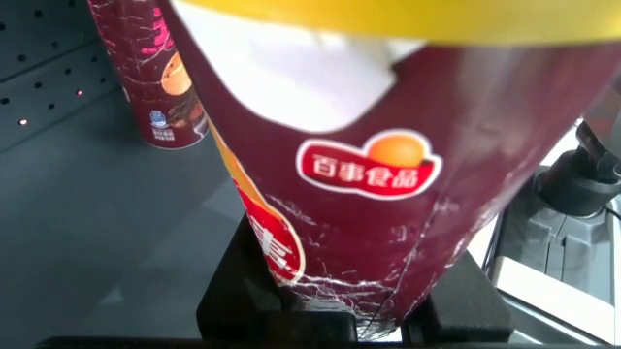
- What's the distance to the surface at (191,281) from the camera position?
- About 9.6in.
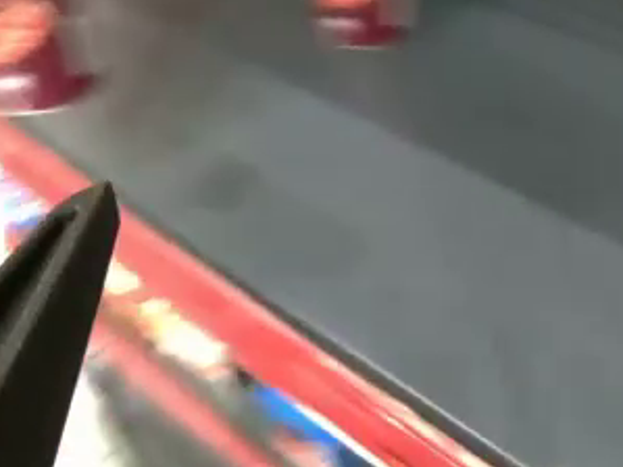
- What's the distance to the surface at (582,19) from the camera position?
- About 18.1in.
